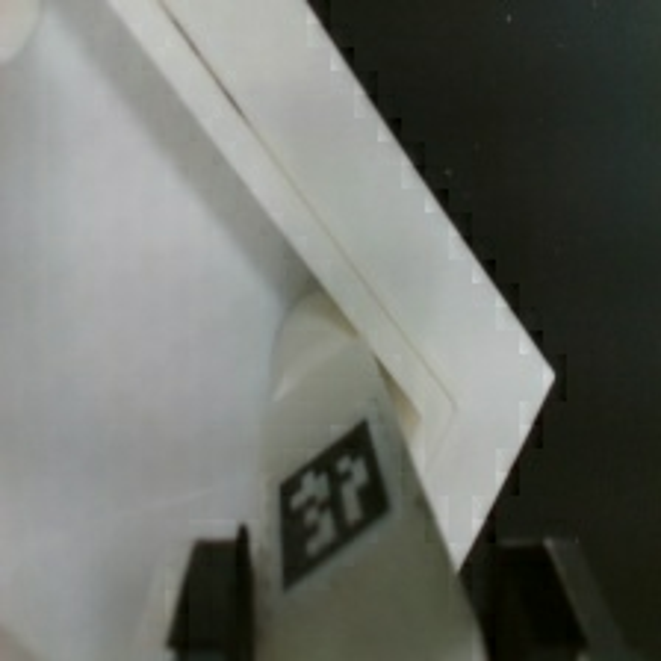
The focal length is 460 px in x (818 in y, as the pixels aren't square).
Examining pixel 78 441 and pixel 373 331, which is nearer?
pixel 373 331

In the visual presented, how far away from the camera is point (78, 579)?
158 millimetres

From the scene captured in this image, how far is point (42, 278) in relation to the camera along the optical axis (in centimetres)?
13.9

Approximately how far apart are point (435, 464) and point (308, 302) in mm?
46

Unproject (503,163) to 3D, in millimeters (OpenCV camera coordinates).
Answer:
(53, -29, 149)

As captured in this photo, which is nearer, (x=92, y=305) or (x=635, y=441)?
(x=92, y=305)

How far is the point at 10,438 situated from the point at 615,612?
22.1cm

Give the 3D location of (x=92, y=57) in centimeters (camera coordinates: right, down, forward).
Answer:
(-6.7, -4.2, 13.0)

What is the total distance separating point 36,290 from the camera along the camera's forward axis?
140 millimetres

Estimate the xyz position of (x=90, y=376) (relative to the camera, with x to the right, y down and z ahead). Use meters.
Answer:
(-0.076, 0.009, 0.146)

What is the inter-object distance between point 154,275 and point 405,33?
0.09m

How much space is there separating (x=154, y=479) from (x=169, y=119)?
66mm

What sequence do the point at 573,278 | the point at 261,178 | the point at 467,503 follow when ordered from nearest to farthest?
the point at 261,178
the point at 467,503
the point at 573,278

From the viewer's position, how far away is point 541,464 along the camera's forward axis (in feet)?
0.56

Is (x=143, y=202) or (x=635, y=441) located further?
(x=635, y=441)

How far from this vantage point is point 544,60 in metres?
0.14

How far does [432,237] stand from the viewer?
121 mm

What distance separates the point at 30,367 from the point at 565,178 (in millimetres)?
171

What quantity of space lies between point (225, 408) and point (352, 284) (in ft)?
0.18

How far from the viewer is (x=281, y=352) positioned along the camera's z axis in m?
0.14

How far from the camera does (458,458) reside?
13.3cm

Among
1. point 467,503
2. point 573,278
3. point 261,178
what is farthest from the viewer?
point 573,278

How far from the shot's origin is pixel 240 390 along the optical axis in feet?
0.50
